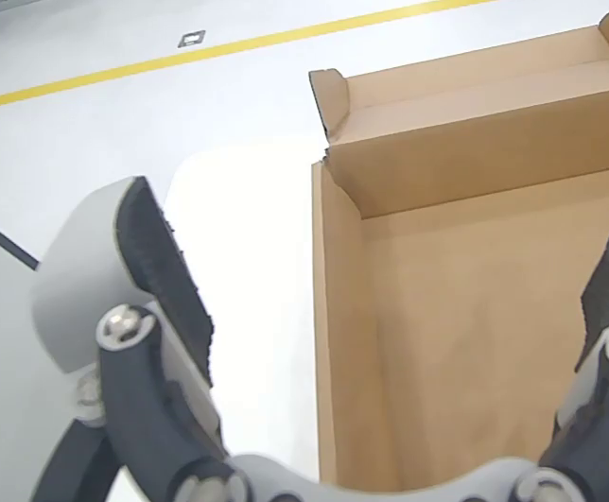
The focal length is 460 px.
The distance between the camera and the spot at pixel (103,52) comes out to 2.33 m.
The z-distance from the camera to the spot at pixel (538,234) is 0.29 m.
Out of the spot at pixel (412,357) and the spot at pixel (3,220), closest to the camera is the spot at pixel (412,357).
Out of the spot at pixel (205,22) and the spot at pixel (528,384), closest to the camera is the spot at pixel (528,384).
